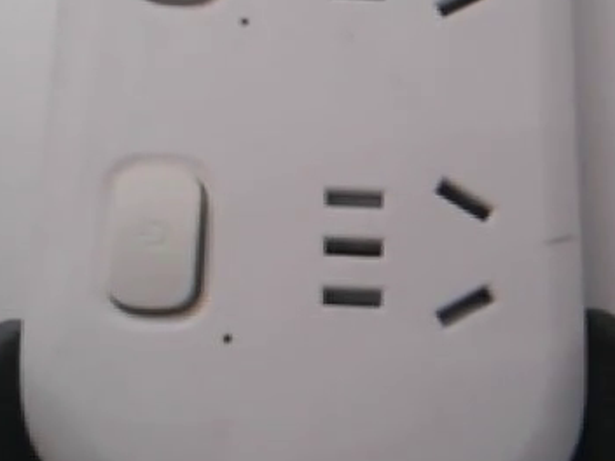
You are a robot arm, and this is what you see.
What's the length of the vector from the surface at (521, 67) to the surface at (486, 137)? (in metres) Tell me briefly. Looks like 0.011 metres.
Camera-to-surface at (191, 295) range? (in metres) Tell me briefly. Looks like 0.102 metres.
Estimate the distance between the camera and the surface at (486, 137). (in metres) Tell me briefly. About 0.109 metres from the camera.
what depth is the surface at (95, 407) at
(in metres) Answer in a sentence. Its depth is about 0.099 metres.
What distance separates the surface at (145, 392) from the camera? (in metres) Tell me briefly. 0.100 metres or so.
More than 0.064 metres between the camera and the surface at (88, 205)? yes
I'd like to know the distance between the surface at (191, 295) and the surface at (145, 392). (in metres) Tell me briefly. Best guess: 0.012 metres.
